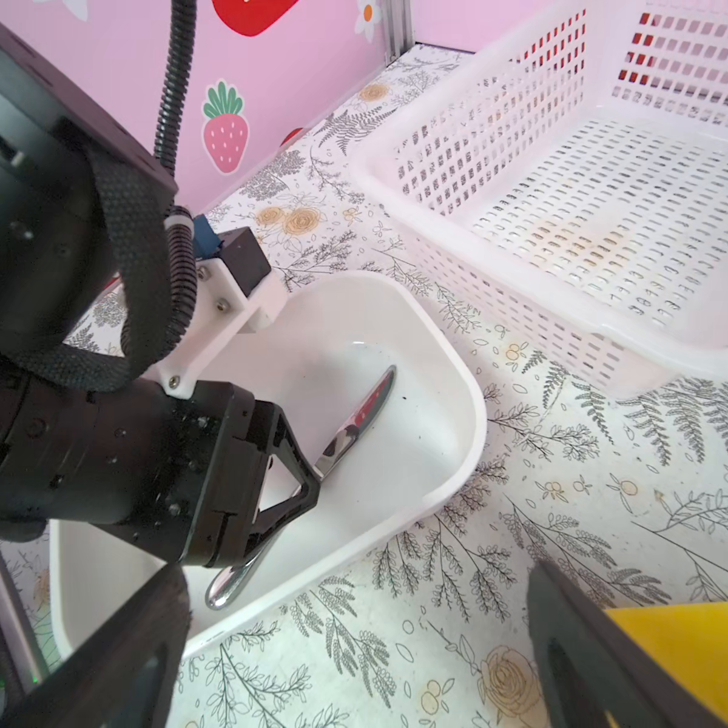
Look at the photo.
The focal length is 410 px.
Q: how far do the fingers have to go forward to get to the smooth white tray at 349,327
Report lengths in millimeters. Digits only.
A: 234
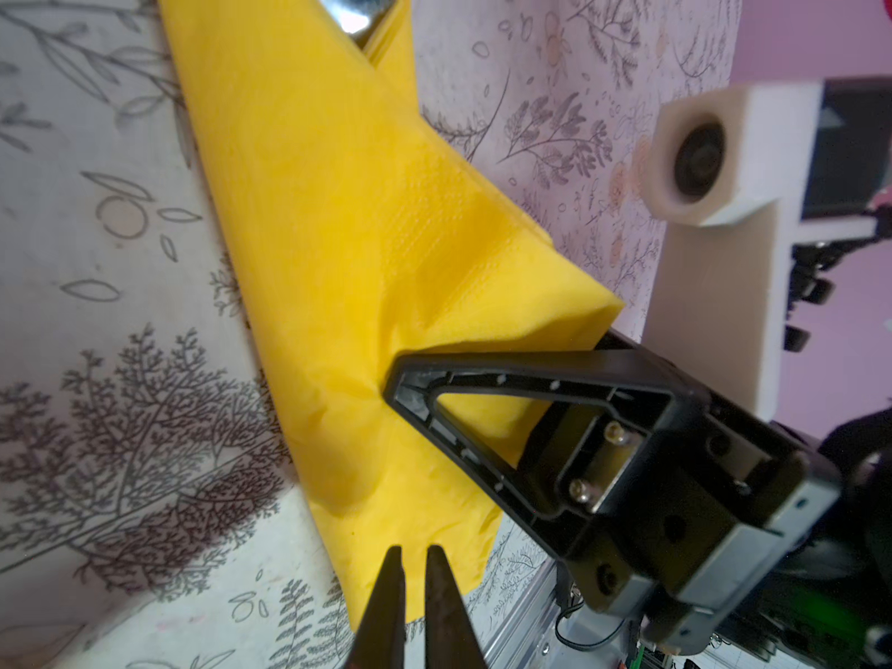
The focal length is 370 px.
Q: how far do the fingers have to go forward to get to the napkin at 386,256
Report lengths in millimeters. Digits only.
A: 36
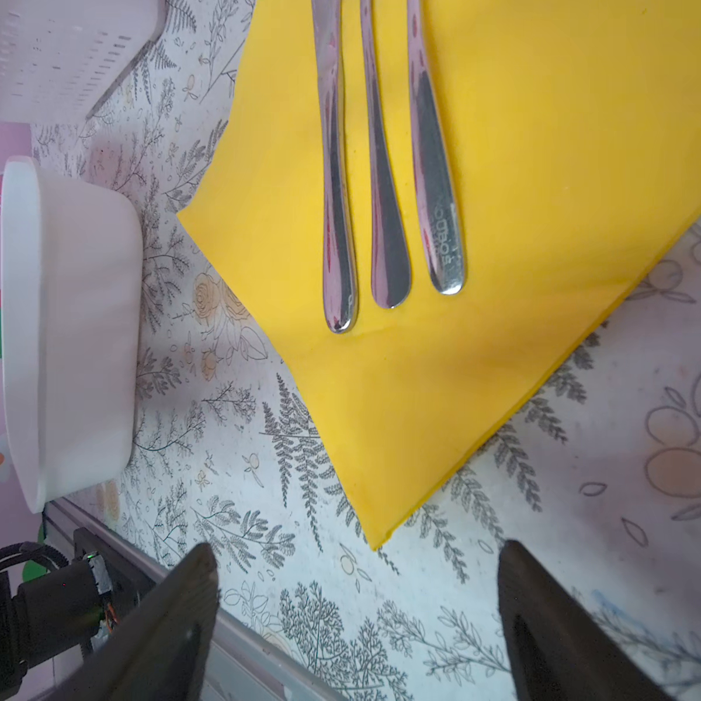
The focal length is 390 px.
Q: how far do the fingers have to go forward to get to the yellow paper napkin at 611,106
Report lengths in millimeters. Digits only.
A: 48
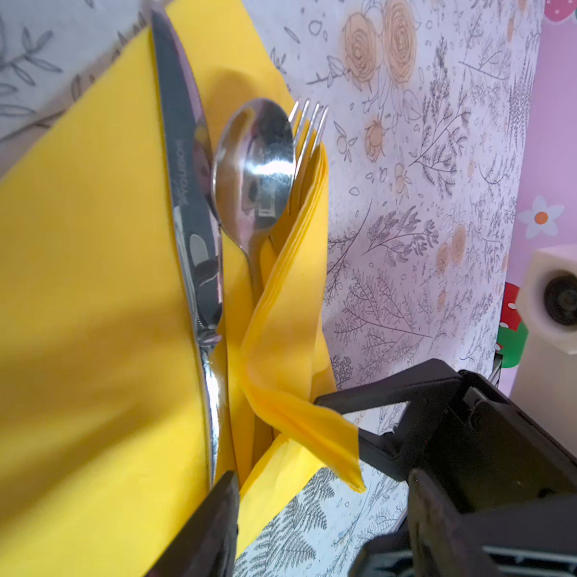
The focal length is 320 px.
Q: how far do the fingers have to go forward to get to the knife blade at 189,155
Report lengths in millimeters. Digits only.
A: 48
